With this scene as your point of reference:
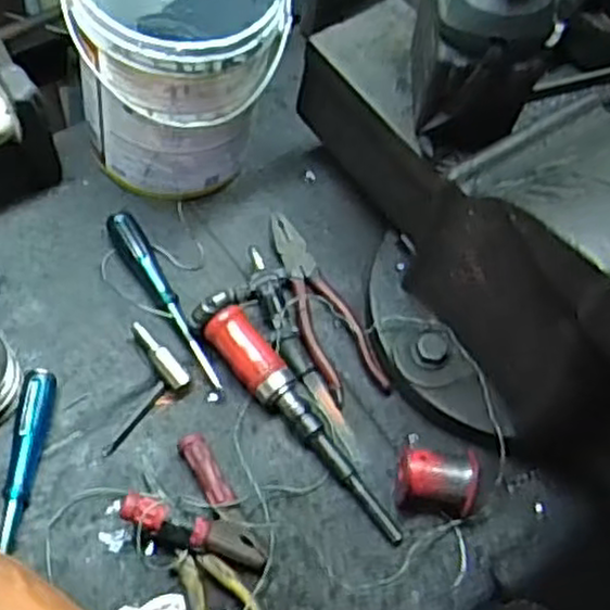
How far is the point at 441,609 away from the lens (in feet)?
2.000

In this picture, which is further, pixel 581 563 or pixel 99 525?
pixel 581 563

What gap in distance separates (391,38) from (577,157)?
0.216m

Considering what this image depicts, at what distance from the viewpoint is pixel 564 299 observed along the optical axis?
19.26 inches

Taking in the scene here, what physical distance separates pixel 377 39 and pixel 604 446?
0.367 meters

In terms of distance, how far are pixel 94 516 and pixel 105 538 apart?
2.0 cm

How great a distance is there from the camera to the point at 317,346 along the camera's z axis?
27.34 inches

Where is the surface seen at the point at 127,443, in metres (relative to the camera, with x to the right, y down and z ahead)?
(-0.147, 0.114, 0.643)

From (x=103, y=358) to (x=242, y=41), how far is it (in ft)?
0.932

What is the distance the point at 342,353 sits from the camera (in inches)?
27.34

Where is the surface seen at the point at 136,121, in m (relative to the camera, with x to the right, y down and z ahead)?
(-0.142, -0.154, 0.657)

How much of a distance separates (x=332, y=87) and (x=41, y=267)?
305mm

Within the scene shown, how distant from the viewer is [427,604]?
61.0 cm

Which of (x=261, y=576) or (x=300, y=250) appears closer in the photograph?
(x=261, y=576)

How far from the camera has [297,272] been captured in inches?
28.18

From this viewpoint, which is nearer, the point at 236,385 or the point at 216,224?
the point at 236,385

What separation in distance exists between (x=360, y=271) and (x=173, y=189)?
0.631 ft

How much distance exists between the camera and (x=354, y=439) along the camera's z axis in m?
0.661

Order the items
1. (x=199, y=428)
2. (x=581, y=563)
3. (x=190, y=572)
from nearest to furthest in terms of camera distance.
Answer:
(x=190, y=572)
(x=199, y=428)
(x=581, y=563)

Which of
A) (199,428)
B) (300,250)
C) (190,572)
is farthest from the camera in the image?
(300,250)

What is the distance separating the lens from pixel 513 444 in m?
0.655

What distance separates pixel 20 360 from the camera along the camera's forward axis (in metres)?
0.661

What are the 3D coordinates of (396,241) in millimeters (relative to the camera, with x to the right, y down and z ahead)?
(80, -56, 706)
